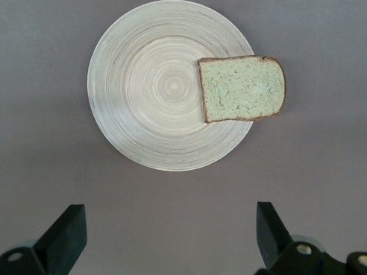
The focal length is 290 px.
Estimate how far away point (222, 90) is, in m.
0.500
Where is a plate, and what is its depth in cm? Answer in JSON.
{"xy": [144, 88], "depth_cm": 53.3}
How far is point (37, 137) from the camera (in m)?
0.558
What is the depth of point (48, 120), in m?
0.553
